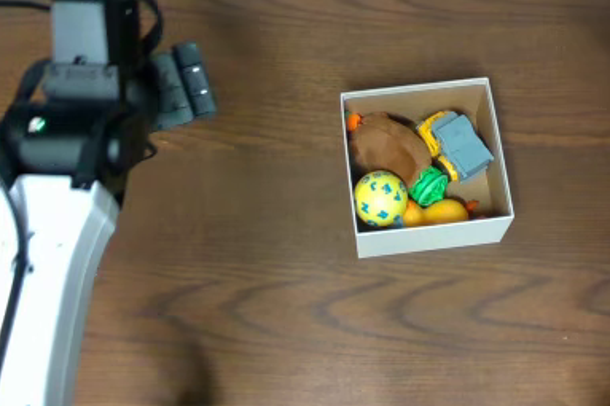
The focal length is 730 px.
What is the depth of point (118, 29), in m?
0.52
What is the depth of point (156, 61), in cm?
62.7
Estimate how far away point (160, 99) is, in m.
0.64
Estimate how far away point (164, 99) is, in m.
0.64
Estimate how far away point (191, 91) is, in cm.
65.9
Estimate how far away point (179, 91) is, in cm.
63.7
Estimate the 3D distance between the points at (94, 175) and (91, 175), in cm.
0.2
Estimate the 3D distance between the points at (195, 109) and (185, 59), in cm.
4.5
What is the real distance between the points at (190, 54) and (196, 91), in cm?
3.3
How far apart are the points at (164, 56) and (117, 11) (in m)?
0.11
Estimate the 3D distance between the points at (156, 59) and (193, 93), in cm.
4.7
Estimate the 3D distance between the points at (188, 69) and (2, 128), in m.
0.21
